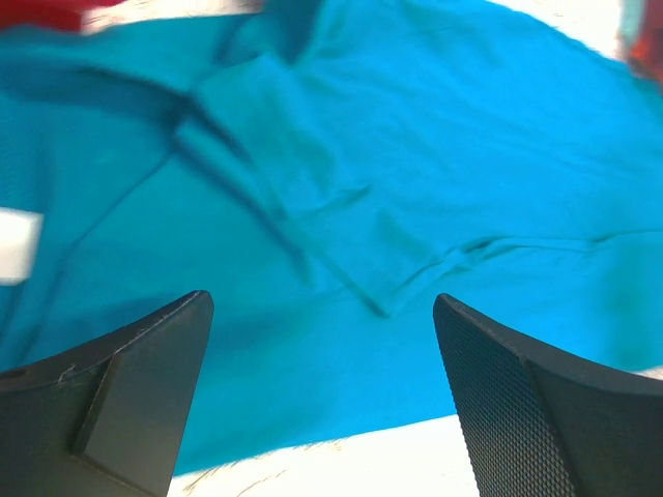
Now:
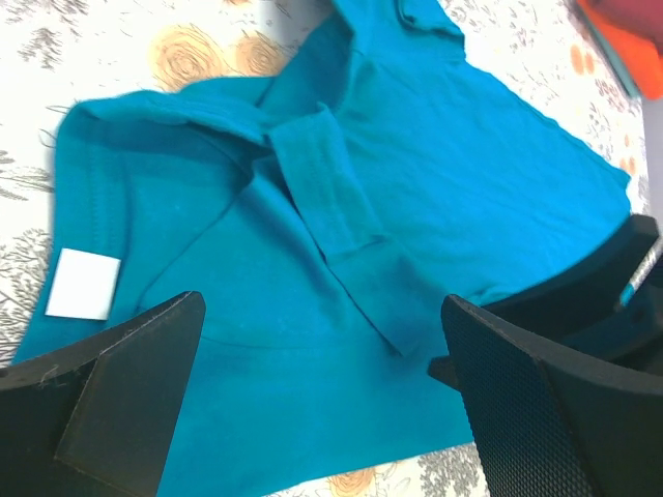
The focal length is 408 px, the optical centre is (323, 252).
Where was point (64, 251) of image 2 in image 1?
out of view
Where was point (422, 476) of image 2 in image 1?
out of view
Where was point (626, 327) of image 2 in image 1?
moved
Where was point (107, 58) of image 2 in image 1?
hidden
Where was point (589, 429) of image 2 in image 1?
on the gripper
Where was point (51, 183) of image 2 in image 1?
out of view
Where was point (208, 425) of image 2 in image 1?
out of view
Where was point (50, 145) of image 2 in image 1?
out of view
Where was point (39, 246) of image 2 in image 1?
out of view
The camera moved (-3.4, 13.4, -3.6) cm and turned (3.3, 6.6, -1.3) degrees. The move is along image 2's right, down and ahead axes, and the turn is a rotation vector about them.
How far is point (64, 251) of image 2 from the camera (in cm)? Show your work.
In image 1: out of view, so can't triangulate
Estimated depth ~ 16.0 cm
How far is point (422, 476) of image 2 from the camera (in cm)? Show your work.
In image 1: out of view, so can't triangulate
Estimated depth ~ 27.8 cm
